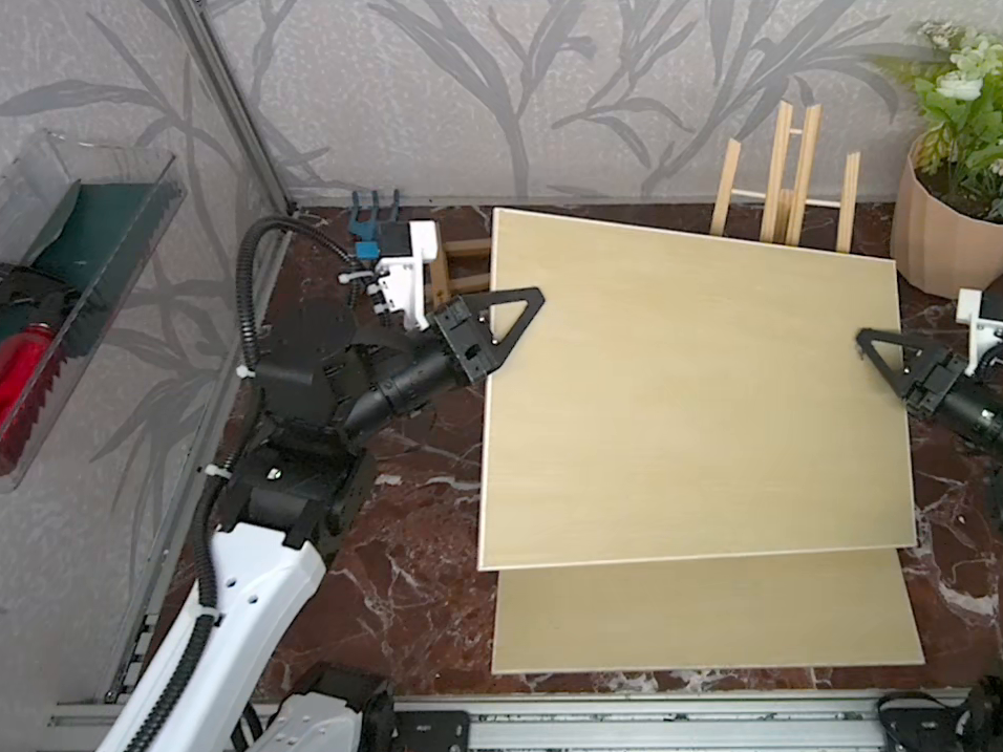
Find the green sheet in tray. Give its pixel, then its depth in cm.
(104, 251), 68.5 cm
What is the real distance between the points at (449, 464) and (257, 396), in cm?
45.8
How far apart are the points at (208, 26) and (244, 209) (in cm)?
29.0
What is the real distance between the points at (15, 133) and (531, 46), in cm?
58.5
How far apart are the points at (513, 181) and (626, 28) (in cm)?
33.3
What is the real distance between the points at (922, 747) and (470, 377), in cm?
58.0
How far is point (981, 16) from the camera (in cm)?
103.1
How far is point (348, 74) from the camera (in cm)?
109.1
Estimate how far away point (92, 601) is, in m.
0.839
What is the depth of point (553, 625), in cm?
82.2
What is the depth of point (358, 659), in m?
0.813
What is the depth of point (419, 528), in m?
0.898
